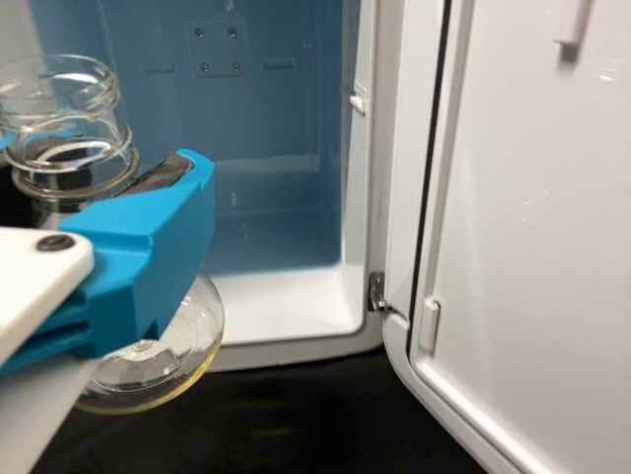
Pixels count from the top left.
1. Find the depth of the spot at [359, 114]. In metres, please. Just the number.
0.27
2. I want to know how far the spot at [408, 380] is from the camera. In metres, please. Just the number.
0.30
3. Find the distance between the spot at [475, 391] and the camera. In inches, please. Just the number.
10
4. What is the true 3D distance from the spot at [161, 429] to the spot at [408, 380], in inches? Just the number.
7
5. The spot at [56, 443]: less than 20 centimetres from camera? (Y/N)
N
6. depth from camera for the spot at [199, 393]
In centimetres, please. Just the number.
31
